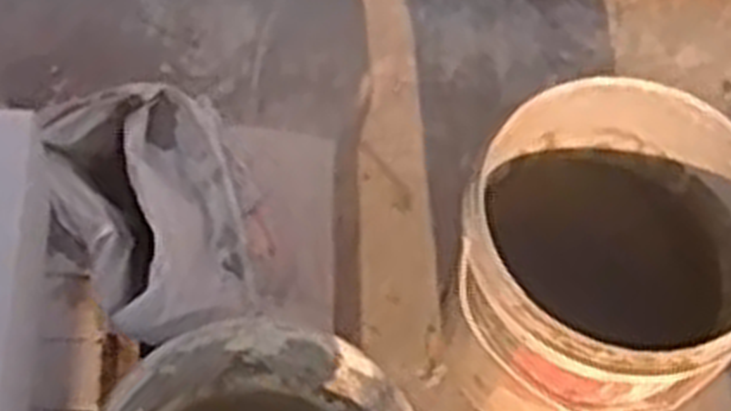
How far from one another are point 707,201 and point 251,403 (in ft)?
1.74

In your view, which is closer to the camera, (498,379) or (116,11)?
(498,379)

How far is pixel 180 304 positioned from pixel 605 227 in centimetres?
48.3

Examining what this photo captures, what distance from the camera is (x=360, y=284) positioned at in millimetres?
1575

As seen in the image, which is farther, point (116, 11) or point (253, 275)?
point (116, 11)

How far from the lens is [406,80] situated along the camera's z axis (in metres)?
1.74

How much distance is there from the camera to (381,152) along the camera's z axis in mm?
1698

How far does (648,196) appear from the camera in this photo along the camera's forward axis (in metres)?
1.42

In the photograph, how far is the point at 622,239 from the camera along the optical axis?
1425 millimetres

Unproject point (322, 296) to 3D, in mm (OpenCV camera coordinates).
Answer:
(-49, 100, 1434)

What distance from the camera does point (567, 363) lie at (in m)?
1.28

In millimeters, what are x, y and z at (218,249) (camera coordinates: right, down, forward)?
(-153, 46, 1331)

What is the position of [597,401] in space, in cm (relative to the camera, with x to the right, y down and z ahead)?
(23.6, 20.0, 135.3)

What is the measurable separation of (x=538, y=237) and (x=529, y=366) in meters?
0.17

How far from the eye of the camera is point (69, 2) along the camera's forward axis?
67.30 inches

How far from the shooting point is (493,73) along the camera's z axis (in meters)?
1.76

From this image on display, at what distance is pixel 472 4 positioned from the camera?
1791mm

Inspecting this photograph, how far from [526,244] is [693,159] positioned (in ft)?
0.67

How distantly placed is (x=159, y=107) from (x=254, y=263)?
0.671 feet

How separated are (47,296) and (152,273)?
6.94 inches
